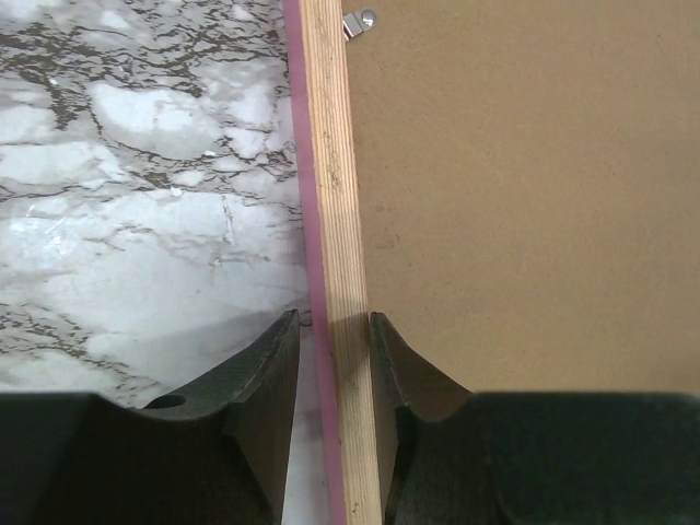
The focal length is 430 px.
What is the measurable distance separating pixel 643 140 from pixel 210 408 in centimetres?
24.3

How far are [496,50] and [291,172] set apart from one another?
0.354 feet

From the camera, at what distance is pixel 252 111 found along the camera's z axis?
154mm

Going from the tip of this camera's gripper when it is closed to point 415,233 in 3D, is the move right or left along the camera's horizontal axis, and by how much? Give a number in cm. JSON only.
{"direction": "right", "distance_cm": 3.1}

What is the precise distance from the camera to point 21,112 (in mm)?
128

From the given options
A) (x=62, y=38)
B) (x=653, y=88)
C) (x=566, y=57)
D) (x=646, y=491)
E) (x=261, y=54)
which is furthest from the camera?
(x=653, y=88)

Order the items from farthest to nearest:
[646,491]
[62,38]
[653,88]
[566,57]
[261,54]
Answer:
[653,88]
[566,57]
[261,54]
[62,38]
[646,491]

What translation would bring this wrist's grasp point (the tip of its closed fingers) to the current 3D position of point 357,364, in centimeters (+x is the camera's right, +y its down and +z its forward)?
(0.8, 1.6, 0.4)

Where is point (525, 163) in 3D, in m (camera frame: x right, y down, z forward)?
(0.077, -0.047, 0.190)

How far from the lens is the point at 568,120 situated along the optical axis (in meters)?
0.20

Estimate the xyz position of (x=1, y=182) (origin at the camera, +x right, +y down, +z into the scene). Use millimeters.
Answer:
(-105, -26, 126)

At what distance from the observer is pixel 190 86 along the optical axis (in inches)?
5.74

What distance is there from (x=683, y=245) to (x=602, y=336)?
7.6cm

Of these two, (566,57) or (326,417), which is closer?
(326,417)

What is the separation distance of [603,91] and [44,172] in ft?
0.78

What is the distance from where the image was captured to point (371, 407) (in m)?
0.16

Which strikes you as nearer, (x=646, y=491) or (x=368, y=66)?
(x=646, y=491)

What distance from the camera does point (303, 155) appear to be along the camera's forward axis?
0.15 meters

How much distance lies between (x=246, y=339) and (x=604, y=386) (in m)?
0.18

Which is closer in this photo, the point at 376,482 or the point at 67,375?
the point at 67,375

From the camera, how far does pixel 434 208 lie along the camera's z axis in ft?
0.58

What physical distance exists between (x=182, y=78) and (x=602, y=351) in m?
0.22

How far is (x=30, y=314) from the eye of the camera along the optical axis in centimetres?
12.9

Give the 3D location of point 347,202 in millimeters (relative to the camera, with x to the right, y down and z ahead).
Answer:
(-2, -23, 154)

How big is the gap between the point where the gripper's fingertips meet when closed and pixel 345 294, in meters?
0.01

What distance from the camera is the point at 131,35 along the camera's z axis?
0.14m

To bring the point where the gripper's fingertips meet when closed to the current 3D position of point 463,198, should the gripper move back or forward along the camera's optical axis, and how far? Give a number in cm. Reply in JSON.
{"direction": "forward", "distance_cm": 3.1}
